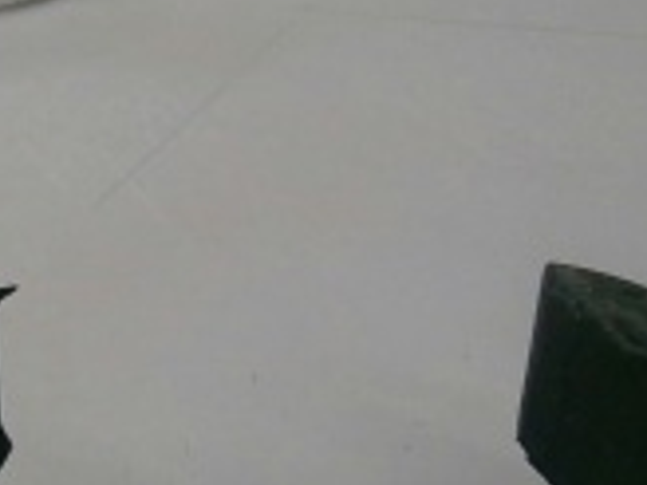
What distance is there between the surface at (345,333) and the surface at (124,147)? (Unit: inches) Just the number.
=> 4.3
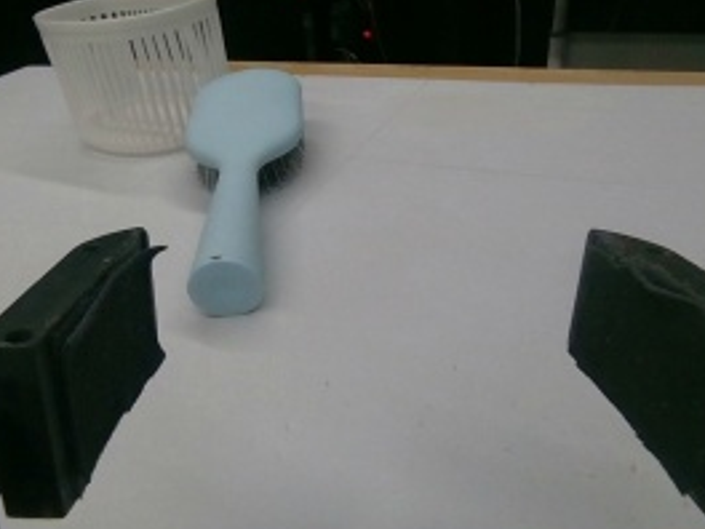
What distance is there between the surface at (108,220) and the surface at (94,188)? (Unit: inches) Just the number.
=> 2.0
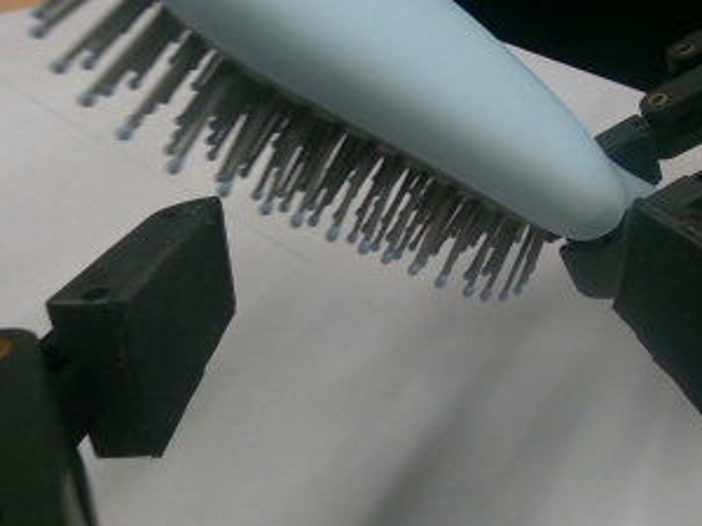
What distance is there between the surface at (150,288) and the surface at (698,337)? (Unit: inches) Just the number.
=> 3.4
